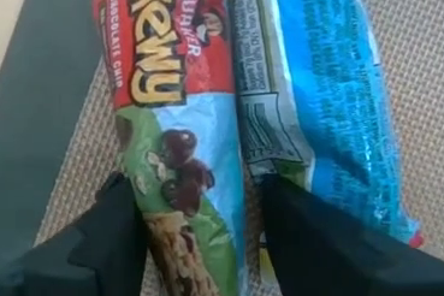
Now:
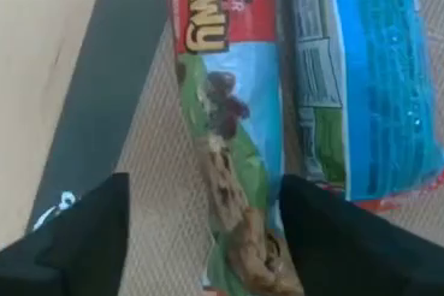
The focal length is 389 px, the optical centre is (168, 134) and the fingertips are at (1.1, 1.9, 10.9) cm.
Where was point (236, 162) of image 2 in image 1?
[201, 244]
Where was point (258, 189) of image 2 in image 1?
[228, 277]
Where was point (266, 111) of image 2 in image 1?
[229, 176]
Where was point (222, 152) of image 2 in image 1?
[182, 231]
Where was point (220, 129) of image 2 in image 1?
[180, 202]
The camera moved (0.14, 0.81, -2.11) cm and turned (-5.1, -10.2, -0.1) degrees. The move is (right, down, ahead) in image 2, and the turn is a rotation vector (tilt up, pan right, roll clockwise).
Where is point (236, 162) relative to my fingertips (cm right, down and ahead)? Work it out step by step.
In image 1: (201, 244)
Lens distortion: small
With the camera's turn undone = (201, 244) rotated by (5.1, 10.2, 0.1) degrees = (271, 210)
Shift in y = 210 - 162 = 48 px
Pixels from centre = 210 - 134 = 76 px
Depth = (focal length * move down - pixels from centre * move ahead) / shift = (389 * 0.81 - 76 * (-2.11)) / 48 = (315.09 - (-160.36)) / 48 = 475.45 / 48 = 9.9 cm
Right of the camera = (x - centre x) * depth / focal length = (236 - 168) * 9.9 / 389 = 1.7 cm
Down from the camera = (y - centre y) * depth / focal length = (162 - 134) * 9.9 / 389 = 0.7 cm
Offset = (right, down, depth) - fingertips = (1.7, 0.7, 9.9) - (1.1, 1.9, 10.9) = (0.6, -1.2, -1.0) cm
Is that point where the fingertips would close? maybe
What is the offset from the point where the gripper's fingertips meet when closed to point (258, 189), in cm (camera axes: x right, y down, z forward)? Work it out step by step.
In image 1: (228, 277)
Lens distortion: small
With the camera's turn undone = (228, 277) rotated by (5.1, 10.2, 0.1) degrees = (299, 244)
Shift in y = 244 - 189 = 55 px
Pixels from centre = 244 - 134 = 110 px
Depth = (focal length * move down - pixels from centre * move ahead) / shift = (389 * 0.81 - 110 * (-2.11)) / 55 = (315.09 - (-232.1)) / 55 = 547.19 / 55 = 9.9 cm
Right of the camera = (x - centre x) * depth / focal length = (258 - 168) * 9.9 / 389 = 2.3 cm
Down from the camera = (y - centre y) * depth / focal length = (189 - 134) * 9.9 / 389 = 1.4 cm
Offset = (right, down, depth) - fingertips = (2.3, 1.4, 9.9) - (1.1, 1.9, 10.9) = (1.2, -0.5, -1.0) cm
Is that point where the fingertips would close? yes
